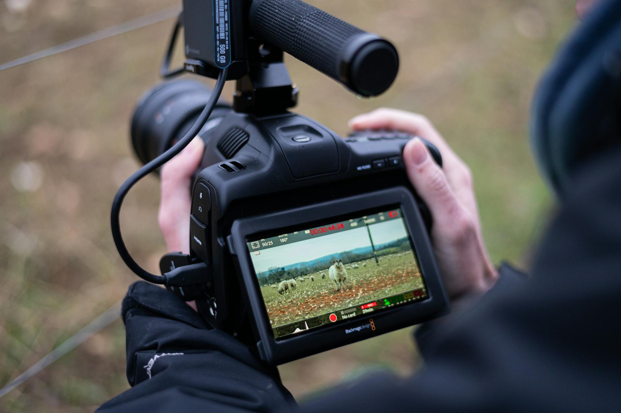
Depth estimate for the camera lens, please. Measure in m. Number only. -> 0.602
